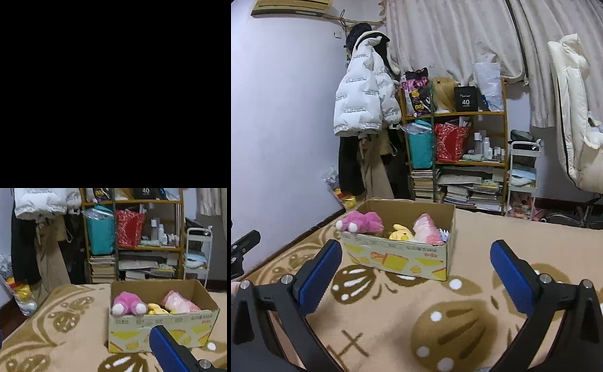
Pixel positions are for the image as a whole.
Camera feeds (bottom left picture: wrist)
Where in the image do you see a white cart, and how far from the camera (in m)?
[198,253], 1.236 m

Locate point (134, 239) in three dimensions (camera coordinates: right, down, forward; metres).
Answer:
(0.151, -0.274, 1.177)

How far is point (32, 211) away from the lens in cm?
76.3

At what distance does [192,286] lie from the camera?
0.46 m

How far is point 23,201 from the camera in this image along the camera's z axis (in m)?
0.74

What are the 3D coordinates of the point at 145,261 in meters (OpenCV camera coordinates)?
(0.237, -0.133, 1.281)

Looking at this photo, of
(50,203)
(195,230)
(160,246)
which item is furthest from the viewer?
(160,246)

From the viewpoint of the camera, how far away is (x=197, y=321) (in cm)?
33.3

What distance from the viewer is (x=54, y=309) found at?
1.828ft

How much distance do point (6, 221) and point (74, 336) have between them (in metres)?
1.13

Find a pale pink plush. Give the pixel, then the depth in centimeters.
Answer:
(179, 303), 41.3 centimeters

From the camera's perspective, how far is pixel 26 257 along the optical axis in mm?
1010

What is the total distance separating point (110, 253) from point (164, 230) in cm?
50.3

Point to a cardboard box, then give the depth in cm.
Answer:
(177, 326), 33.6 cm

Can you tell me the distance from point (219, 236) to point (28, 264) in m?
1.54

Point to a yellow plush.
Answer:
(156, 309)

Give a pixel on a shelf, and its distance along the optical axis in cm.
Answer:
(148, 248), 118.8 cm

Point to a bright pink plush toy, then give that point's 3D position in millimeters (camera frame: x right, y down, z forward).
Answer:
(128, 304), at (29, 45, 326)

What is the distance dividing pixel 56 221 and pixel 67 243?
204 millimetres

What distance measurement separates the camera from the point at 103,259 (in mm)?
1214

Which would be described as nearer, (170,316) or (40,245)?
(170,316)

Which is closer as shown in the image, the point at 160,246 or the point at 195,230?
the point at 195,230

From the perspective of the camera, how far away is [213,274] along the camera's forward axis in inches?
57.37
